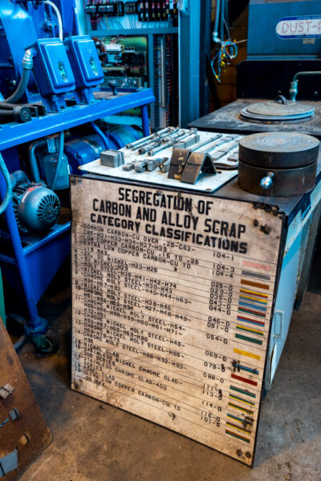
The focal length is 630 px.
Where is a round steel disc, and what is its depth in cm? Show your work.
Location: (278, 111)
Endpoints: (241, 111), (314, 111)
Size in pixels = 314 - 241 = 73 px
True size ≈ 29.0 cm
Depth = focal length × true size / size in pixels = 630 × 29.0 / 73 = 250.3 cm
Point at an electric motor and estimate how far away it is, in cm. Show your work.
Location: (35, 207)
Endpoints: (22, 183), (46, 230)
Size in pixels = √((46 - 22)² + (230 - 183)²) = 53 px
True size ≈ 19.0 cm
Depth = focal length × true size / size in pixels = 630 × 19.0 / 53 = 225.8 cm
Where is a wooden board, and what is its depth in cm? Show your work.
Location: (172, 307)
Endpoints: (134, 187), (223, 451)
Size in pixels = √((223 - 134)² + (451 - 187)²) = 279 px
True size ≈ 87.2 cm
Depth = focal length × true size / size in pixels = 630 × 87.2 / 279 = 196.9 cm
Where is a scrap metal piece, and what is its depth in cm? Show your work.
Location: (197, 167)
Endpoints: (180, 179), (210, 157)
Size in pixels = √((210 - 180)² + (179 - 157)²) = 37 px
True size ≈ 11.3 cm
Depth = focal length × true size / size in pixels = 630 × 11.3 / 37 = 192.4 cm
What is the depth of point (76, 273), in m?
2.102
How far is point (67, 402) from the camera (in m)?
2.169
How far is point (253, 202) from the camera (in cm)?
178.0
